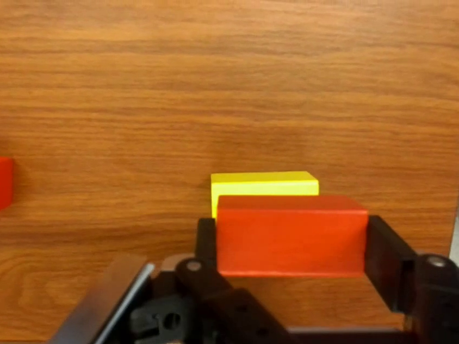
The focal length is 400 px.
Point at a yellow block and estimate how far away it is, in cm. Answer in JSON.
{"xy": [265, 185], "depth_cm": 22.0}
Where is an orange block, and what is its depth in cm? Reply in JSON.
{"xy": [292, 245], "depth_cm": 15.9}
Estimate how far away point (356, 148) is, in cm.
25.1
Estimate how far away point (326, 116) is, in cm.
24.6
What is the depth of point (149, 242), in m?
0.262
